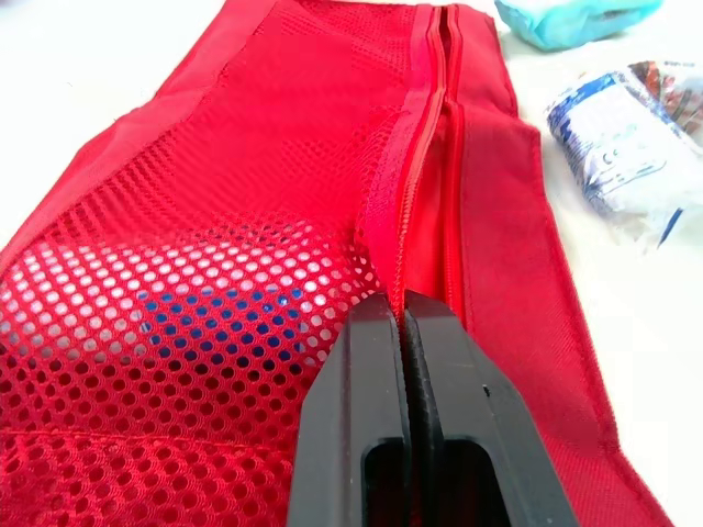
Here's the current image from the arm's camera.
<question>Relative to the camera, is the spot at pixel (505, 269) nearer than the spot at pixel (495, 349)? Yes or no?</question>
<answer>No</answer>
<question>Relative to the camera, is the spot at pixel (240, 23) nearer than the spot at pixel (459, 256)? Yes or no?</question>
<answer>No</answer>
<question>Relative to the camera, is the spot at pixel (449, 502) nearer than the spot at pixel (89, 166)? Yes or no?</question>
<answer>Yes</answer>
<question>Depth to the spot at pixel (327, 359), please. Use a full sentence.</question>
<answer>Looking through the camera, the spot at pixel (327, 359) is about 70 mm away.</answer>
